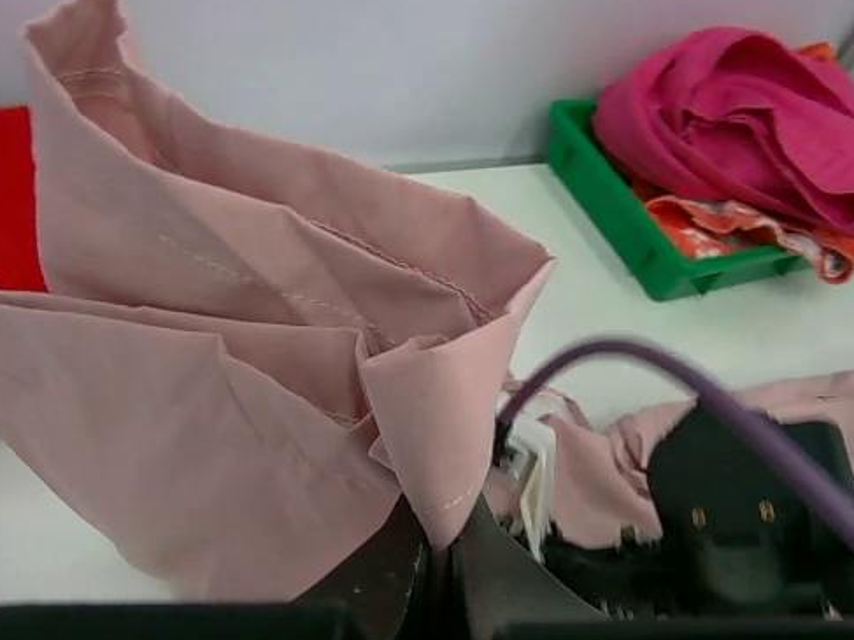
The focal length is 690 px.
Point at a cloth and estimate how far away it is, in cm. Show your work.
Pixel: (726, 116)
Edge pixels: (746, 202), (781, 45)
Size in the image = √((781 − 746)² + (202 − 45)²) = 161 px
Real size ≈ 14.3 cm
Depth = focal length × real size ÷ size in the image = 690 × 14.3 ÷ 161 = 61.3 cm
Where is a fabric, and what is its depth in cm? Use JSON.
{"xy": [267, 344], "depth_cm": 14.7}
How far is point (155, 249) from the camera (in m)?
0.149
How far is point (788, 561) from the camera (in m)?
0.231
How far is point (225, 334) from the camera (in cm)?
14.7
